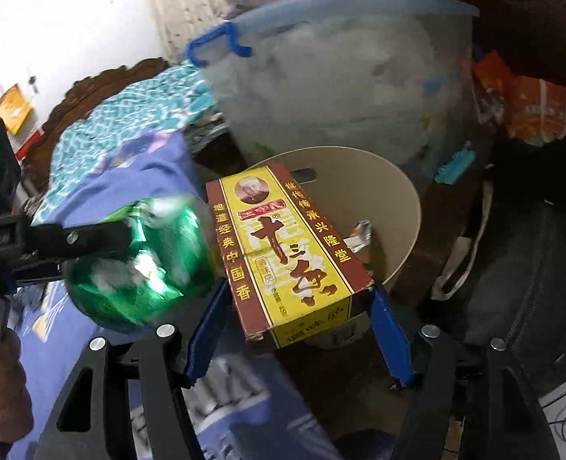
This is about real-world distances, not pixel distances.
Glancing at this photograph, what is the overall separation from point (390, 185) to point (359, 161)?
49 mm

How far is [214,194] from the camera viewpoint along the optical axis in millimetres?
155

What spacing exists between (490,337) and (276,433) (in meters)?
0.35

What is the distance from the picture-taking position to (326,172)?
0.977ft

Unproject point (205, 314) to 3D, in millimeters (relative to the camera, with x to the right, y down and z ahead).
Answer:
(-29, 31, 85)

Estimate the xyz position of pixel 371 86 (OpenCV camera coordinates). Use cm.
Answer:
(8.7, -14.3, 20.8)

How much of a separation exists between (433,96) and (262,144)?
0.29m

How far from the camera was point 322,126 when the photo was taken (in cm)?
28.4

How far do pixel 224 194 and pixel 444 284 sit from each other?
1.253 ft

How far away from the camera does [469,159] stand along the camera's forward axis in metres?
0.47

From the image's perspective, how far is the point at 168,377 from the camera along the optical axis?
5.4cm

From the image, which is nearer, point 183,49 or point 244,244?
point 244,244

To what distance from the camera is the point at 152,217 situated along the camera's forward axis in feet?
0.42

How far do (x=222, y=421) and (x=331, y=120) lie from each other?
0.30 metres

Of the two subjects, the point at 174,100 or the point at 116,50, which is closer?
the point at 174,100

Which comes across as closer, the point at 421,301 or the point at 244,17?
the point at 244,17

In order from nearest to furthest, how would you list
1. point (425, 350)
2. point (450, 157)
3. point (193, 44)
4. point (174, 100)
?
point (425, 350), point (193, 44), point (450, 157), point (174, 100)

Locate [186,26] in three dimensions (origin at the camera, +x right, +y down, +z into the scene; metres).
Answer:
(-0.740, -1.482, 1.271)

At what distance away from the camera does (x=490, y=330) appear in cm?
25.4

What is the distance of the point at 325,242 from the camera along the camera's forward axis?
12.0 cm

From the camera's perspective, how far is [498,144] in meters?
0.47

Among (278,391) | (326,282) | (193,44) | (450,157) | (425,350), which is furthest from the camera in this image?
(450,157)

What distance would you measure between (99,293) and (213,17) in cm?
164.4
